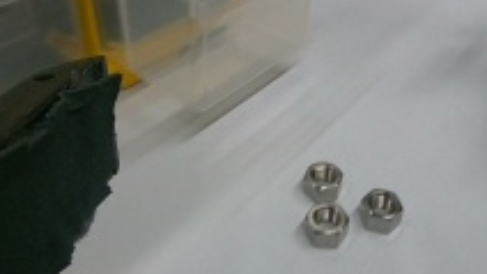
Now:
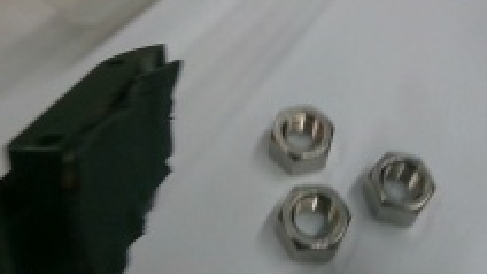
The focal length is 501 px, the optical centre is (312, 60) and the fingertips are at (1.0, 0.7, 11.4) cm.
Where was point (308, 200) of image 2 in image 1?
[323, 210]
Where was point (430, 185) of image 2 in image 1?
[399, 207]
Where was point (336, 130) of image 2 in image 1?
[345, 176]
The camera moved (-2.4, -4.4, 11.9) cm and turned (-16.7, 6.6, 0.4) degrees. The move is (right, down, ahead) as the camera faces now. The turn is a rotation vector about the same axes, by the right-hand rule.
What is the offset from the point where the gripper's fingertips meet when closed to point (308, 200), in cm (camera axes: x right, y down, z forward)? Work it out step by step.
In image 1: (323, 210)
Lens distortion: small
Without the rotation = (323, 210) rotated by (16.7, -6.6, -0.4) degrees = (266, 60)
Parallax in y = 60 - 200 = -140 px
Pixels from centre = 60 - 60 = 0 px
Depth = (focal length * move down - pixels from centre * move ahead) / parallax = (501 * (-4.4) - 0 * 11.9) / (-140) = (-2204.4 - 0) / (-140) = -2204.4 / (-140) = 15.7 cm
Right of the camera = (x - centre x) * depth / focal length = (308 - 312) * 15.7 / 501 = -0.1 cm
Down from the camera = (y - centre y) * depth / focal length = (200 - 60) * 15.7 / 501 = 4.4 cm
From the fingertips = (right, down, depth) - fingertips = (-0.1, 4.4, 15.7) - (1.0, 0.7, 11.4) = (-1.1, 3.7, 4.3) cm
Between the fingers? no
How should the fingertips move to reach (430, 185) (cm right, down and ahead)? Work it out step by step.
In image 1: (399, 207)
Lens distortion: small
Without the rotation = (399, 207) rotated by (16.7, -6.6, -0.4) degrees = (338, 56)
Parallax in y = 56 - 185 = -129 px
Pixels from centre = 56 - 60 = -4 px
Depth = (focal length * move down - pixels from centre * move ahead) / parallax = (501 * (-4.4) - (-4) * 11.9) / (-129) = (-2204.4 - (-47.6)) / (-129) = -2156.8 / (-129) = 16.7 cm
Right of the camera = (x - centre x) * depth / focal length = (430 - 312) * 16.7 / 501 = 3.9 cm
Down from the camera = (y - centre y) * depth / focal length = (185 - 60) * 16.7 / 501 = 4.2 cm
From the fingertips = (right, down, depth) - fingertips = (3.9, 4.2, 16.7) - (1.0, 0.7, 11.4) = (2.9, 3.5, 5.3) cm
Between the fingers? no
